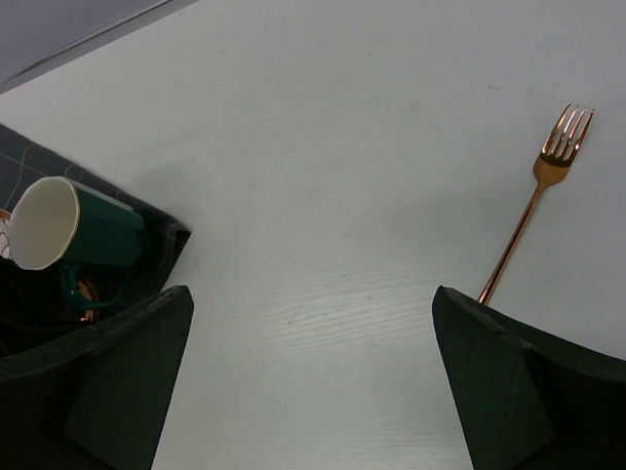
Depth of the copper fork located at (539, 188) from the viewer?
approx. 0.306 m

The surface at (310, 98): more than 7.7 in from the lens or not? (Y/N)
Y

